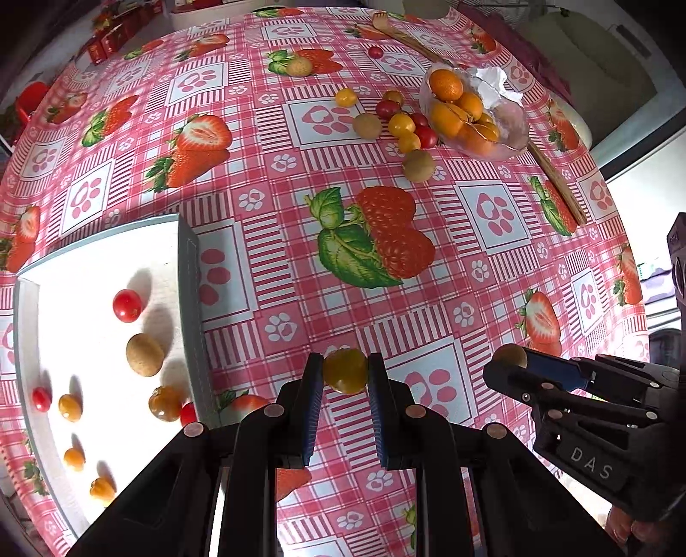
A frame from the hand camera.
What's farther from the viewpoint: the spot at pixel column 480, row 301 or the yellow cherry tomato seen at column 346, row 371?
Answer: the spot at pixel column 480, row 301
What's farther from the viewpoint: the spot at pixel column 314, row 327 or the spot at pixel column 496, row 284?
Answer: the spot at pixel column 496, row 284
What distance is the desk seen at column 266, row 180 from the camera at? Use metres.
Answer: about 0.178 meters
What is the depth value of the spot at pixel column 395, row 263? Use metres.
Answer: about 0.181 meters
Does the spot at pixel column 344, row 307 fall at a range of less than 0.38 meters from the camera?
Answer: yes
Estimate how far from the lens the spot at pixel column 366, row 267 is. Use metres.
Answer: about 0.176 meters
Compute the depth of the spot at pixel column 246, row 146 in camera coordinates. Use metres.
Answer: about 0.182 meters
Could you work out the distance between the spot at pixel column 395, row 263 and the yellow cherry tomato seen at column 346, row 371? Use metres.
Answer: about 0.096 meters
